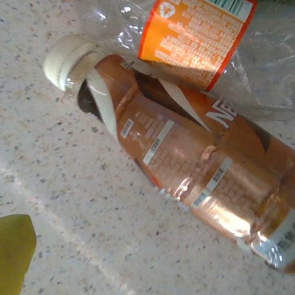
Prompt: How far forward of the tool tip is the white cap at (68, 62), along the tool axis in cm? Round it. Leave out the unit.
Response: 8

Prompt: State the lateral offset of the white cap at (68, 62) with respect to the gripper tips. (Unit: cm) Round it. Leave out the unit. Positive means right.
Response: -6

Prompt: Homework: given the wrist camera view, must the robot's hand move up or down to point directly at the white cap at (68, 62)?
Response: up

